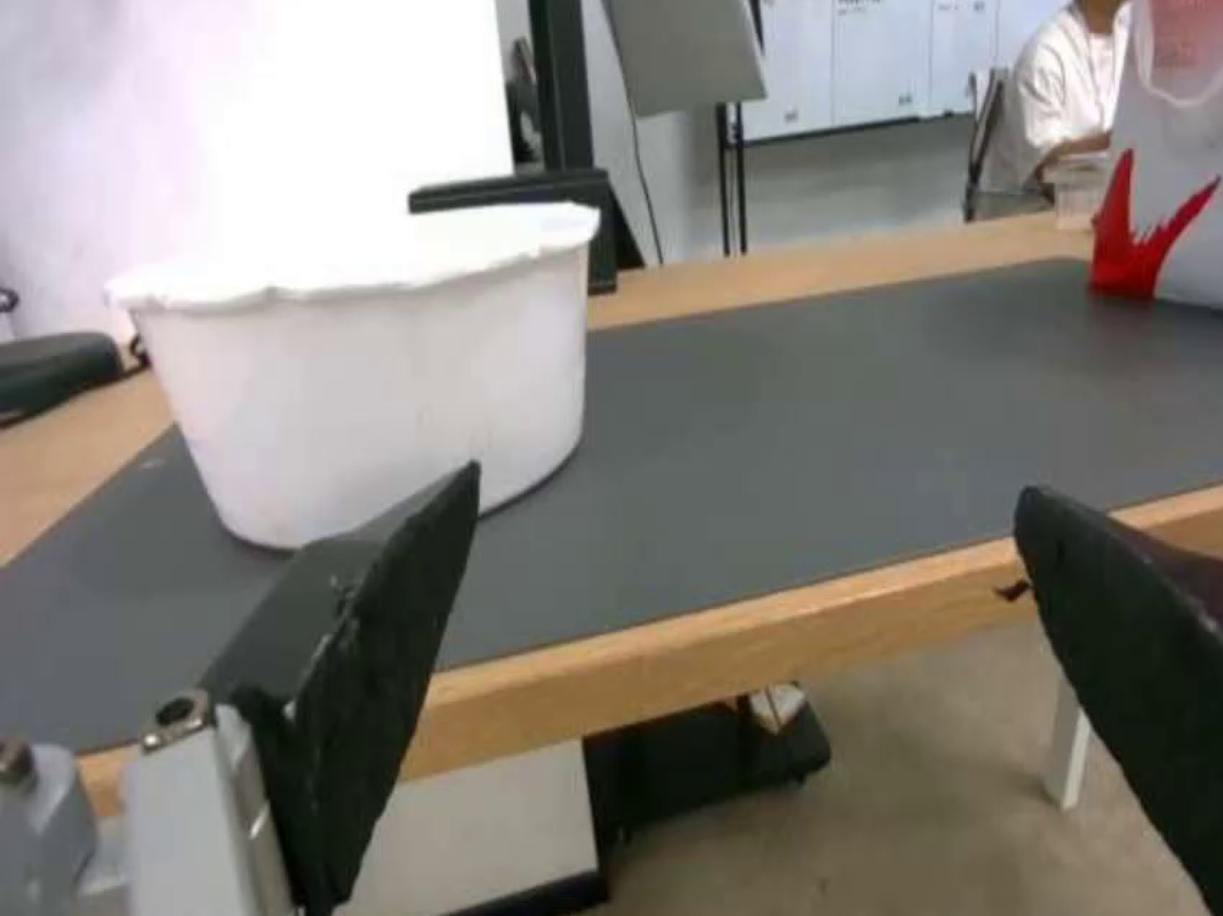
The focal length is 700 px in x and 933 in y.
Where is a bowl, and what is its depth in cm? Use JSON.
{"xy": [368, 367], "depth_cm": 28.9}
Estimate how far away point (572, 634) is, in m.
0.27
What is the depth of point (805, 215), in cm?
317.8
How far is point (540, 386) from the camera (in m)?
0.35
